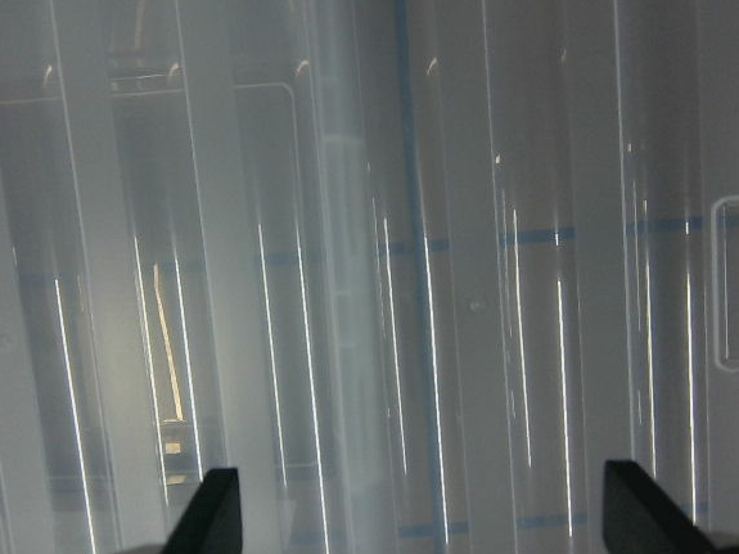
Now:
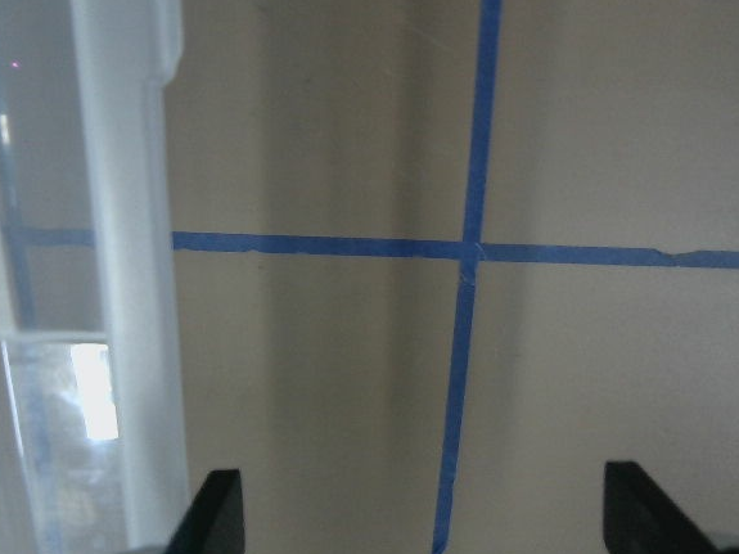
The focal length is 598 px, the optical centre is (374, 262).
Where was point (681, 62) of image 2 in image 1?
out of view
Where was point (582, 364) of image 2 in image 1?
out of view
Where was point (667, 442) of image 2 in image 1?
out of view
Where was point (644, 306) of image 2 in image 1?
out of view
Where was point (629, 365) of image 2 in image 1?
out of view
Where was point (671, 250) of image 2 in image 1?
out of view
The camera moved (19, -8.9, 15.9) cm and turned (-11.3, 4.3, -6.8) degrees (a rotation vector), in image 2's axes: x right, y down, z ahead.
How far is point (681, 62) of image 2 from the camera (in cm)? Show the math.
Match in image 1: out of view, so can't triangulate
Estimated depth ≈ 29.4 cm
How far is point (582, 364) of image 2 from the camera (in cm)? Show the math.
Match in image 1: out of view, so can't triangulate
Estimated depth ≈ 34.1 cm
